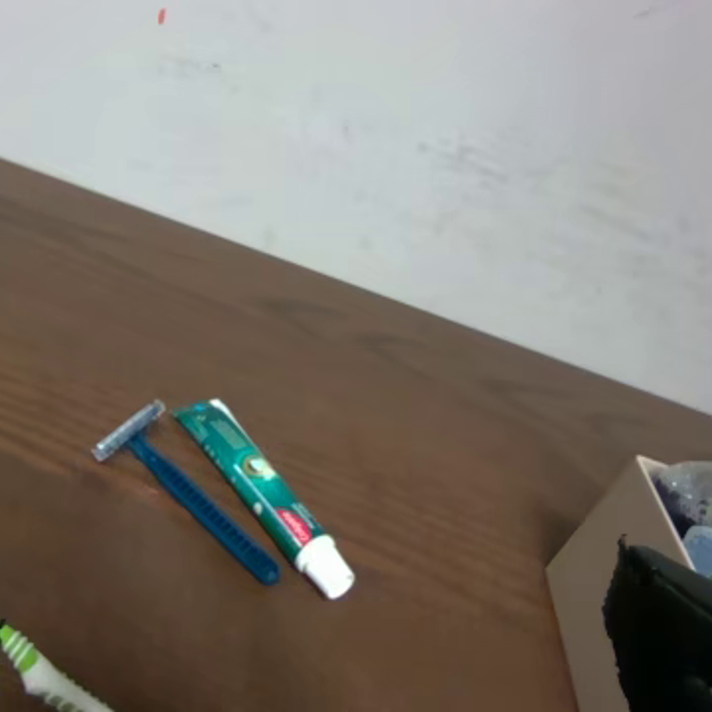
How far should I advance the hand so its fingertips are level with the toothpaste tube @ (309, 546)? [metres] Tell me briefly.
0.164 metres.
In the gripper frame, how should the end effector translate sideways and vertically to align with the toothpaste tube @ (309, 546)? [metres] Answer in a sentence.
Go 0.009 metres to the right and 0.143 metres down.
